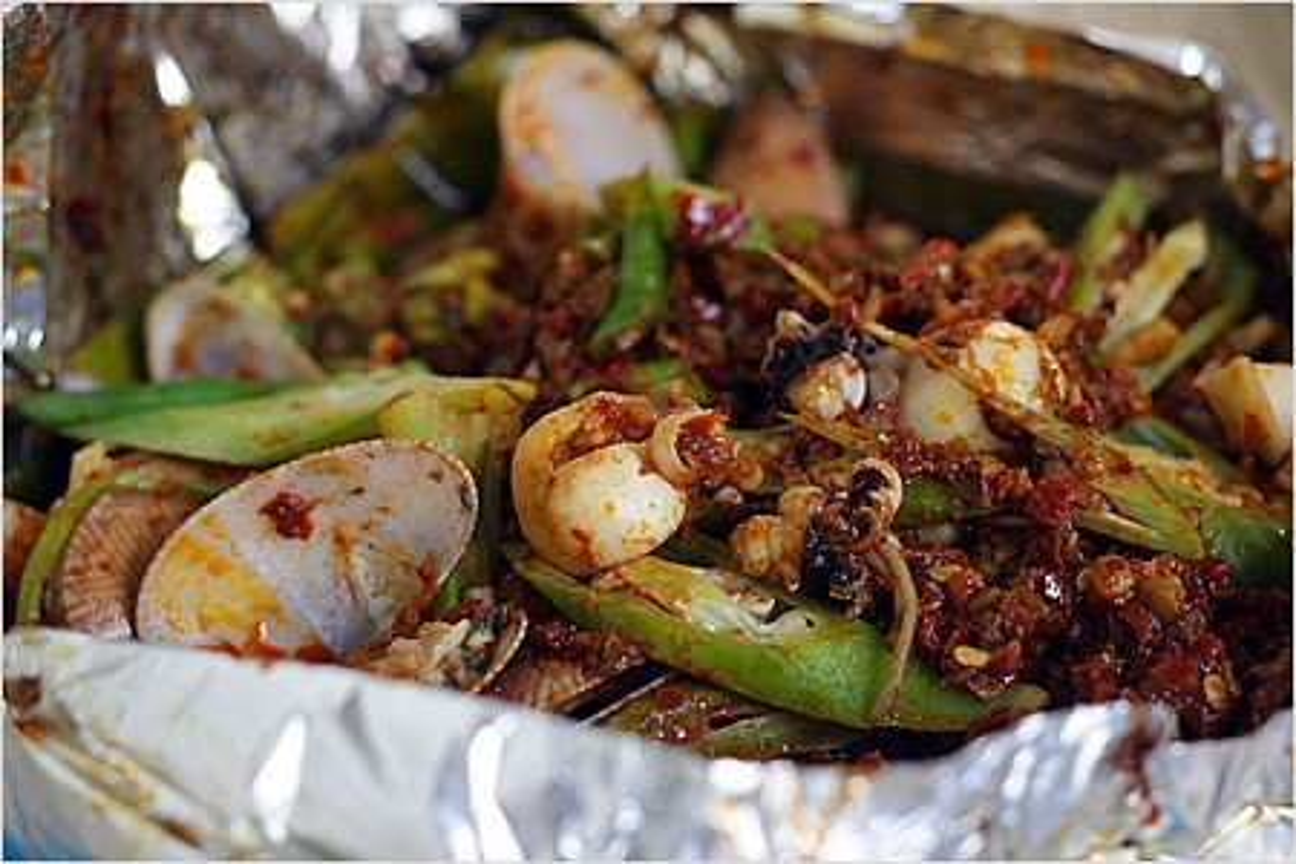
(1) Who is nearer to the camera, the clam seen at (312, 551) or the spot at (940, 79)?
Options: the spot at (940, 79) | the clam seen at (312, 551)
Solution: the clam seen at (312, 551)
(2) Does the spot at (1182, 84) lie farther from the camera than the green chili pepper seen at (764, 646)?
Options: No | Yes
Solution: Yes
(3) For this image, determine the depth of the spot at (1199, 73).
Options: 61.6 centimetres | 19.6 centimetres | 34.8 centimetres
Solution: 34.8 centimetres
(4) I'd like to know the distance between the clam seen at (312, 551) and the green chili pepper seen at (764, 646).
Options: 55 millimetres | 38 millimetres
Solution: 55 millimetres
